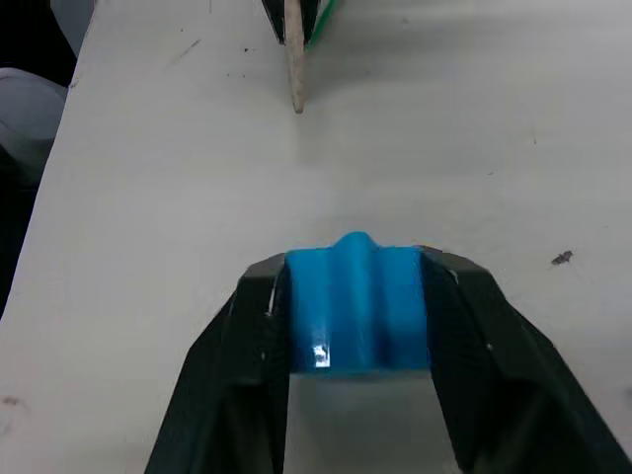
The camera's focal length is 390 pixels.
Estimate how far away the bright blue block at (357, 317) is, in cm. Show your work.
Physical size: about 3.1 cm
Edges: (352, 233), (361, 374)
Apparent size = sqrt((361 - 352)^2 + (374 - 233)^2) = 141 px
Depth = focal length * physical size / apparent size = 390 * 3.1 / 141 = 8.6 cm
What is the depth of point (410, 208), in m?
0.122
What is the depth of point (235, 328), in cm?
6.5
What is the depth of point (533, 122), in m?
0.137
